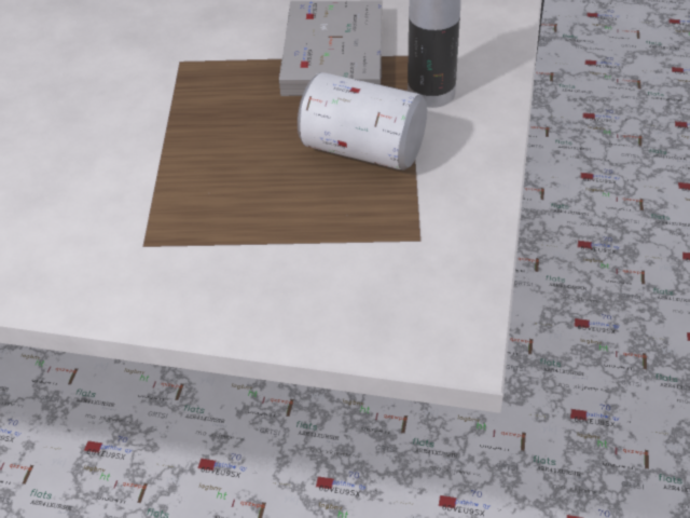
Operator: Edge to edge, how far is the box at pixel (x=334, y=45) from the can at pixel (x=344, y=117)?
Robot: Roughly 35 mm.
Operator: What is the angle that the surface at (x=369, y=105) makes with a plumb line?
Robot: Roughly 67°.
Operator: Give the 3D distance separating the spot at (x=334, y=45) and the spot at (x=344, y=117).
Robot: Roughly 173 mm.
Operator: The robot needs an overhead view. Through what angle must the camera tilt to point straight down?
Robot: Roughly 42°.
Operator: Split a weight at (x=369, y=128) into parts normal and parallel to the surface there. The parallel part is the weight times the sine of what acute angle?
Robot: Roughly 57°.
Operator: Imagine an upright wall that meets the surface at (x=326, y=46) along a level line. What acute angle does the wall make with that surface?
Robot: Roughly 90°.
